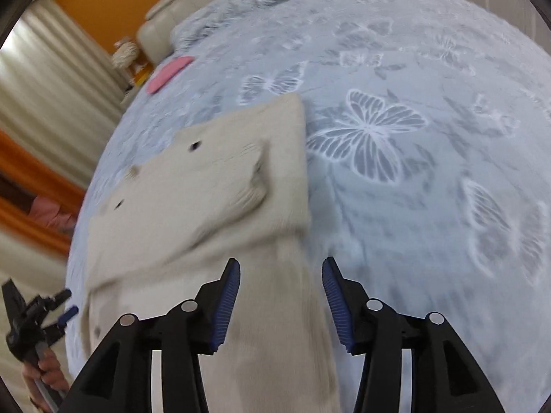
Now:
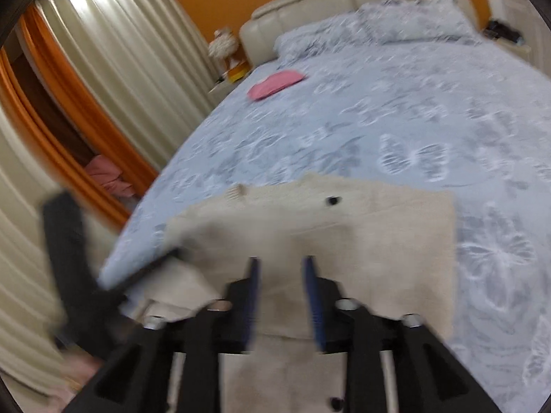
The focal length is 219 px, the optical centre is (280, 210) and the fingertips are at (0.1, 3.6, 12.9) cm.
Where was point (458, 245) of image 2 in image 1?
[313, 136]
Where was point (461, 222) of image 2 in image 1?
[314, 115]
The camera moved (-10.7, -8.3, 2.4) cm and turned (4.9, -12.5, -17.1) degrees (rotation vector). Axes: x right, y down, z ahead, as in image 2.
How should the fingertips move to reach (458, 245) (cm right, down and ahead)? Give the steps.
Match in image 1: (313, 136)
Lens distortion: too large to triangulate
Depth ≈ 19.3 cm
Right of the camera ≈ 21.1 cm
Down from the camera ≈ 4.1 cm
Offset = (right, down, depth) - fingertips = (21.1, 4.1, 19.3) - (0.1, 3.6, 12.9) = (21.0, 0.5, 6.4) cm
Between the fingers? no
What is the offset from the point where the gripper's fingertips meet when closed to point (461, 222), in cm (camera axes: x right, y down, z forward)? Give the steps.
Match in image 1: (314, 115)
Lens distortion: too large to triangulate
Depth ≈ 20.6 cm
Right of the camera ≈ 22.9 cm
Down from the camera ≈ 1.4 cm
Offset = (right, down, depth) - fingertips = (22.9, 1.4, 20.6) - (0.1, 3.6, 12.9) = (22.8, -2.2, 7.7) cm
Between the fingers? no
